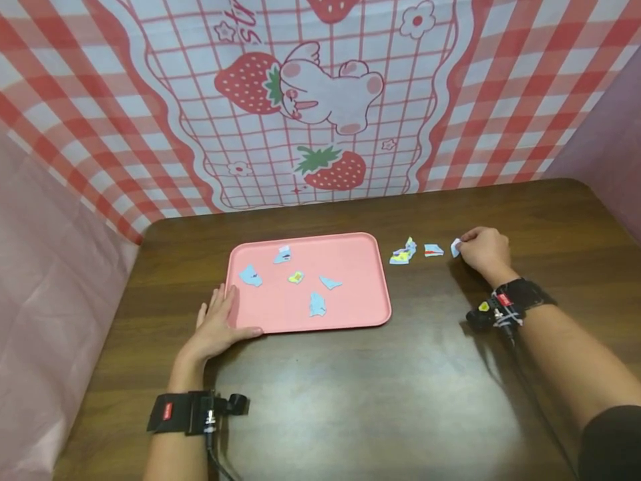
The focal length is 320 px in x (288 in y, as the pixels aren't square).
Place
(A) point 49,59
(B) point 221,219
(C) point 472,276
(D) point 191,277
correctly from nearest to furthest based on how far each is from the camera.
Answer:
(A) point 49,59 < (C) point 472,276 < (D) point 191,277 < (B) point 221,219

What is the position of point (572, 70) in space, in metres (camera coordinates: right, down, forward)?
(0.396, -0.295, 0.523)

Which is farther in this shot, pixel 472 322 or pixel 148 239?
pixel 148 239

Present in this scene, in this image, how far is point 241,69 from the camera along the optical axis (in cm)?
46.4

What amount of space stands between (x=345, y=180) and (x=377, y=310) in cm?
30.6

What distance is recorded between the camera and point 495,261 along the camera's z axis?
53.3 centimetres

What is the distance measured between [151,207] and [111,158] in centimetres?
16.5

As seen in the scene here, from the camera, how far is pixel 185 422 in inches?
16.86

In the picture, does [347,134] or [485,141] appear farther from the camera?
[485,141]

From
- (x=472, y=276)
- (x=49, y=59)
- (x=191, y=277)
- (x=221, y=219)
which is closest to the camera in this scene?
(x=49, y=59)

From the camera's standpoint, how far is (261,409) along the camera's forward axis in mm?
494

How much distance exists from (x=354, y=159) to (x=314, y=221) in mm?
187

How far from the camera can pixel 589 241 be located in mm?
612

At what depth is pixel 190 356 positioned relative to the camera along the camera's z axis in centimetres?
47.3

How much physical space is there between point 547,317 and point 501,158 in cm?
39.1

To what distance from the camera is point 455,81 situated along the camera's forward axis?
0.509 meters

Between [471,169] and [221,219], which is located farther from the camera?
[221,219]

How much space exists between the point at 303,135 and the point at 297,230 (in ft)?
0.794

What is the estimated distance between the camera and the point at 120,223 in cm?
67.6

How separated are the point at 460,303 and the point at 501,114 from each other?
378 mm

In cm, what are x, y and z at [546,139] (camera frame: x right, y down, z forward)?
(43.5, -21.7, 64.1)

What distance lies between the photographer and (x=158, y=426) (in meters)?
0.418

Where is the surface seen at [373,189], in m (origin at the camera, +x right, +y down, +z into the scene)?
(0.117, -0.126, 0.731)
